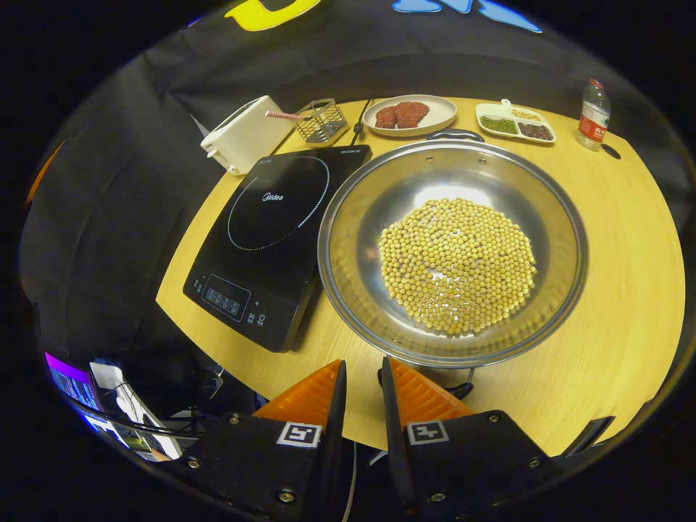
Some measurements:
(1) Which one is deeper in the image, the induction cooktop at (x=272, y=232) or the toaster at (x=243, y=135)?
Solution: The toaster
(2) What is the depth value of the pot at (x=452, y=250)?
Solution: Roughly 24.7 cm
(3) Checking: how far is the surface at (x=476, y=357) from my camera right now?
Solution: Roughly 15.1 cm
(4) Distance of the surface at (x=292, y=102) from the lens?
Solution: Roughly 54.7 cm
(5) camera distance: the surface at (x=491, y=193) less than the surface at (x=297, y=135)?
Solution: Yes
